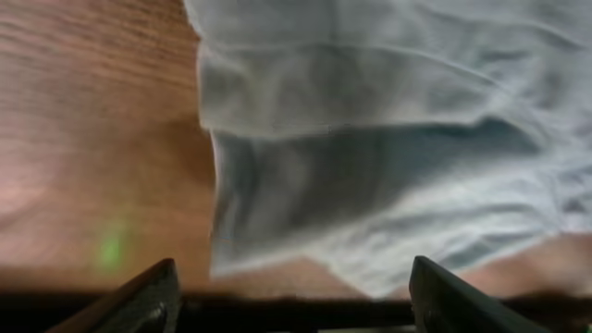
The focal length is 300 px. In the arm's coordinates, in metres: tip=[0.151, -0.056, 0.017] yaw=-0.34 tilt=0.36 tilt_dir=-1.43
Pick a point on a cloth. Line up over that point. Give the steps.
Cloth: at (395, 110)
Spot straight below the gripper: (283, 209)
Gap right in the picture ≈ 0.038 m
Gap up in the picture ≈ 0.038 m
Picture right, in the arm's axes = (cos(yaw), sin(yaw)) = (cos(-0.34), sin(-0.34)) = (0.943, -0.333)
Picture up, in the arm's axes = (-sin(yaw), cos(yaw)) = (0.333, 0.943)
Move = gap right × picture right + gap up × picture up = 0.038 × (0.943, -0.333) + 0.038 × (0.333, 0.943) = (0.048, 0.023) m
Target = tip + move = (0.151, -0.056) + (0.048, 0.023) = (0.199, -0.033) m
Length of the move = √(0.048² + 0.023²) = 0.053 m
Already lined up (within 0.02 m)? 0.053 ≥ 0.02, so no
